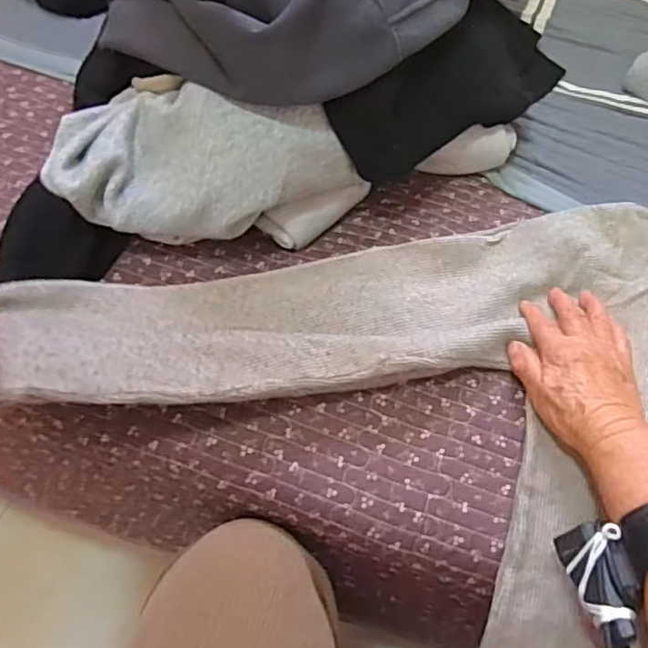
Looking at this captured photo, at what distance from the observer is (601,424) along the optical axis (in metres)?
0.41

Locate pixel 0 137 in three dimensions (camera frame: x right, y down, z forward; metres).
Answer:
(-0.319, -0.193, 0.666)

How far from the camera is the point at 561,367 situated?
0.45 m

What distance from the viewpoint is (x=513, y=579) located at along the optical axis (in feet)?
1.43

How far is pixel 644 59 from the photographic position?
26.87 inches

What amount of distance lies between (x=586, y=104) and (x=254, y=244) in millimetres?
451

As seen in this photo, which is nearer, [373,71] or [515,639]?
[515,639]

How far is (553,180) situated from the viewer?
0.63 m

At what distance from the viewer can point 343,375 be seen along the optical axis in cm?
48.5

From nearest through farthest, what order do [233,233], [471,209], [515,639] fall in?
[515,639], [233,233], [471,209]

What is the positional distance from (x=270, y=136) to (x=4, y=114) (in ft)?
1.11

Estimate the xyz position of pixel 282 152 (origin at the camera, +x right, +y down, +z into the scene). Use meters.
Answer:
(-0.033, -0.149, 0.521)

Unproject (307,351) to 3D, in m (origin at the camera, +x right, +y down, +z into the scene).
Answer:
(-0.009, 0.019, 0.492)

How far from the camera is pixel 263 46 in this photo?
0.47m

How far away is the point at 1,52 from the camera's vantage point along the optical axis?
2.468 ft

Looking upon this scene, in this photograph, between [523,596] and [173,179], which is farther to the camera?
[173,179]

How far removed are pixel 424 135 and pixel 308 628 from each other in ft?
1.38

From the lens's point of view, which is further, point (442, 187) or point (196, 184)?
point (442, 187)

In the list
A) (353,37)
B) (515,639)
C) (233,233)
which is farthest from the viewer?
(233,233)

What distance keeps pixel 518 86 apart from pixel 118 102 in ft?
1.32

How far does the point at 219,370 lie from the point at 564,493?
276 mm

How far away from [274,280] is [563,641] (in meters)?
0.35

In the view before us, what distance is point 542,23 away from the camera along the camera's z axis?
2.608 ft
